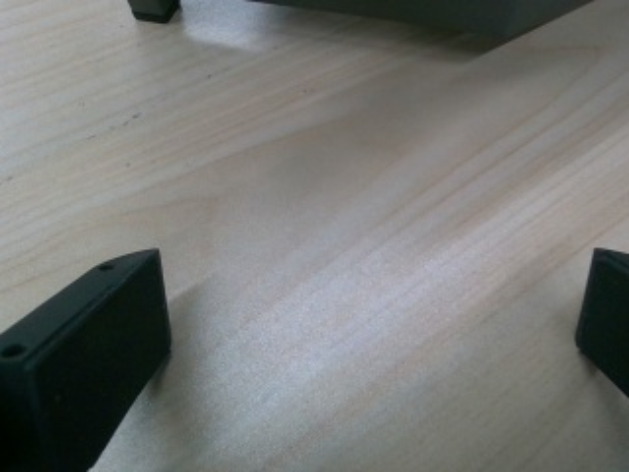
Measure the straight-line distance from the spot at (x=284, y=93) to the spot at (x=289, y=130). (in cm) Use a full sentence.
Answer:
The distance from the spot at (x=284, y=93) to the spot at (x=289, y=130) is 1.2cm.
Can you tell how far the spot at (x=285, y=229) is from the camera? (in cm) Use a full sentence.
Answer:
The spot at (x=285, y=229) is at a depth of 8.8cm.
What is the direct line distance between the spot at (x=264, y=193) and the spot at (x=285, y=229)? (in cm) Use a full sentence.
Answer:
The vector from the spot at (x=264, y=193) to the spot at (x=285, y=229) has a length of 1.0cm.
Depth reading at the spot at (x=264, y=193)? (in cm) Use a full sentence.
Answer:
The estimated depth of the spot at (x=264, y=193) from the camera is 9.2cm.
What's the camera depth reading for the spot at (x=284, y=93)? (in cm) Use a full sentence.
Answer:
In camera coordinates, the spot at (x=284, y=93) has a depth of 10.6cm.
Taking depth into account, what's the distance between the spot at (x=293, y=280) and the spot at (x=93, y=213)? (in cm) Use a full sentence.
Answer:
The vector from the spot at (x=293, y=280) to the spot at (x=93, y=213) has a length of 4.5cm.
Depth estimate for the spot at (x=293, y=280), please. (in cm) Use a full sentence.
Answer:
The scene depth at the spot at (x=293, y=280) is 8.2cm.
